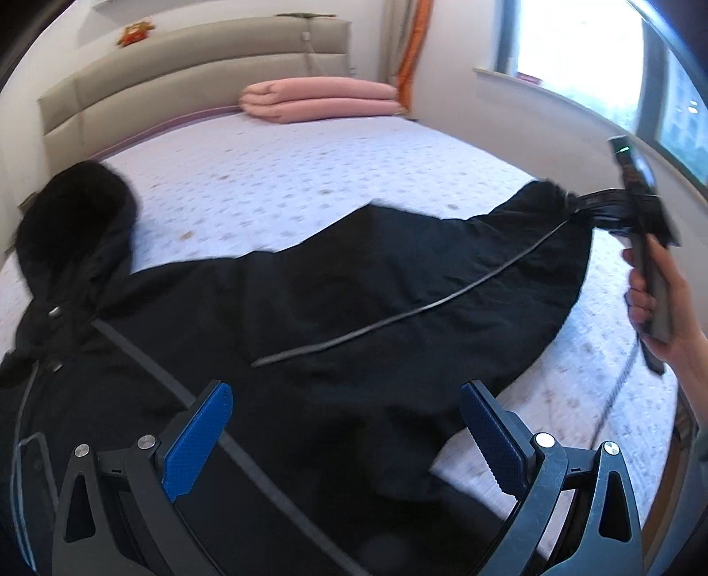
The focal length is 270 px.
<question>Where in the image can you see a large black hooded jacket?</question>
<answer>(309, 319)</answer>
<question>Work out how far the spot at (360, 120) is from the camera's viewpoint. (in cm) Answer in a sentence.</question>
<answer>Its depth is about 92.3 centimeters.</answer>
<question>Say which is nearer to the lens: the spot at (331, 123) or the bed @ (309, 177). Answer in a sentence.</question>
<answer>The bed @ (309, 177) is closer to the camera.</answer>
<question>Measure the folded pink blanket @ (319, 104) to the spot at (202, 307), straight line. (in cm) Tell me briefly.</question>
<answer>Around 101.1 centimeters, point to point.</answer>
